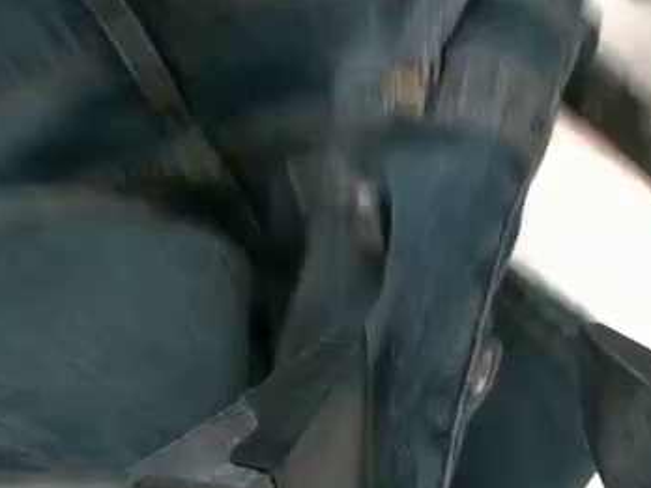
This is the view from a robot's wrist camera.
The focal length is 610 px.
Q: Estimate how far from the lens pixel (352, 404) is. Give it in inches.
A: 3.6 in
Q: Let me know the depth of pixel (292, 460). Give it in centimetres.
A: 6.4 cm
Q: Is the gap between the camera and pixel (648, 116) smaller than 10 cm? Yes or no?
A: no
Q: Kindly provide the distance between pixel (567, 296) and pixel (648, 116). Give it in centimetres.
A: 9.4 cm
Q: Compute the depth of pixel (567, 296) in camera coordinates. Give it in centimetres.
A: 28.4 cm
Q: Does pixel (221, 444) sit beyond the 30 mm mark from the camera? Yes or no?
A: yes
